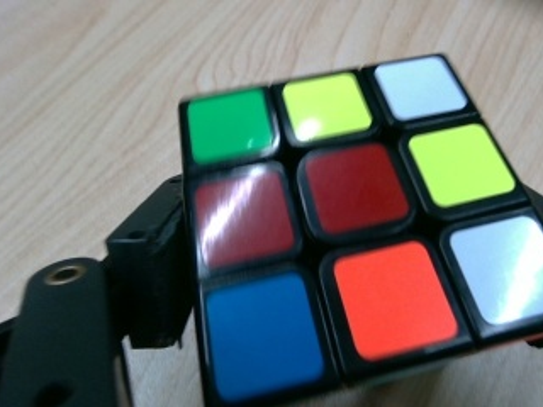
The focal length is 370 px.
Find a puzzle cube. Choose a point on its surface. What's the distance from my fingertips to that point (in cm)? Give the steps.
Where the fingertips would meet: pixel (328, 187), depth ≈ 10.8 cm
Puzzle cube: pixel (360, 229), depth ≈ 6.8 cm
Forward = object depth - fingertip depth = 6.8 - 10.8 = -4.0 cm
Right of the fingertips ≈ 0.4 cm
Down from the fingertips ≈ 0.9 cm
Distance = √(forward² + right² + down²) = √((-4.0)² + 0.4² + 0.9²) = 4.1 cm
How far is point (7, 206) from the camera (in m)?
0.13
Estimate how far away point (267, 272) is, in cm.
6.5
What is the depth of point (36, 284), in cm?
6.4
